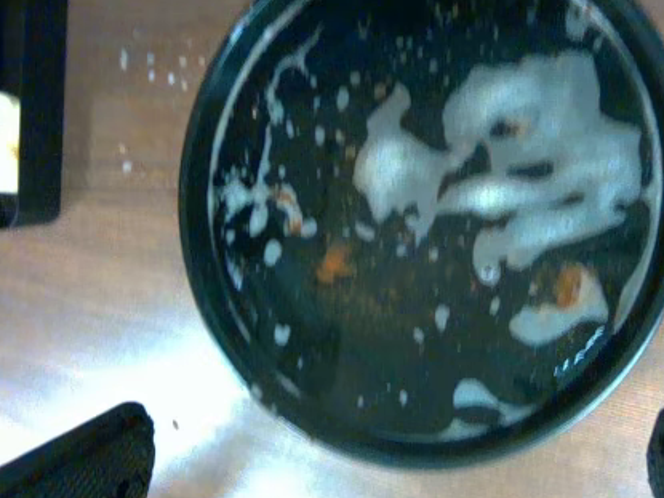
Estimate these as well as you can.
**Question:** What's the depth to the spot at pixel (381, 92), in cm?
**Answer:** That's 36.1cm.

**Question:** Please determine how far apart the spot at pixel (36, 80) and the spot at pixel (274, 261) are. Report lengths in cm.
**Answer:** ~31.4cm

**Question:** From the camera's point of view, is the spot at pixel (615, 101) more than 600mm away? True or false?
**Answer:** False.

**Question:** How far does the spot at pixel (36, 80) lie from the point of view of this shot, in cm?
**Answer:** Around 52.9cm.

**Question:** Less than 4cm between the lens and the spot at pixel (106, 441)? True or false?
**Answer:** False.

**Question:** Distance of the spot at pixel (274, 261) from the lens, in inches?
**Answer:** Depth: 16.2in.

